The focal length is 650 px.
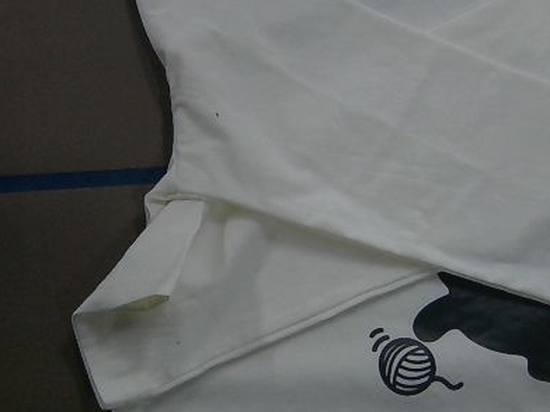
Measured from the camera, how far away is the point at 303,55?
40.6cm

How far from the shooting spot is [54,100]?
385mm

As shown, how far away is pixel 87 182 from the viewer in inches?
14.67

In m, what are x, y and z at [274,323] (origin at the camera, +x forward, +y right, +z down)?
(0.359, 0.000, 0.065)

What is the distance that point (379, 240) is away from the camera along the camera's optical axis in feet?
1.23

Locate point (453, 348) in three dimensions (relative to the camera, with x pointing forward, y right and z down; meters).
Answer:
(0.363, 0.099, 0.079)

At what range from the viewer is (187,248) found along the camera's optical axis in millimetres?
365

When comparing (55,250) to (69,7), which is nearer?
(55,250)

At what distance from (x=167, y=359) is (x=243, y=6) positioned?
0.724 feet

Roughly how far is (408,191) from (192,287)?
0.14m

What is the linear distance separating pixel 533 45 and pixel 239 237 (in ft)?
0.74

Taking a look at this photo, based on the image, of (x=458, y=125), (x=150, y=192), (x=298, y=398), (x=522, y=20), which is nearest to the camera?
(x=298, y=398)

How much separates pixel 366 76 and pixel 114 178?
6.48 inches

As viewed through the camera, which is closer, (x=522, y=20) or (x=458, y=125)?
(x=458, y=125)

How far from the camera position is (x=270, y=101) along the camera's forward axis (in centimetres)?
39.5

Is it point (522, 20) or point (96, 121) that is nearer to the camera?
point (96, 121)

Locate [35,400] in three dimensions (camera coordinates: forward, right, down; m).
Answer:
(0.338, -0.125, 0.102)

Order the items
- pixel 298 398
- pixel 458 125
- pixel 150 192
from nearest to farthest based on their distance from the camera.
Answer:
1. pixel 298 398
2. pixel 150 192
3. pixel 458 125

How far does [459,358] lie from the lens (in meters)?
0.36

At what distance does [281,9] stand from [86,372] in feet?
0.81

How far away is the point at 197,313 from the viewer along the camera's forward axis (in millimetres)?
357

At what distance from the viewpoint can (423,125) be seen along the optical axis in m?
0.40

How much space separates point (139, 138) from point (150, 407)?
0.501 ft
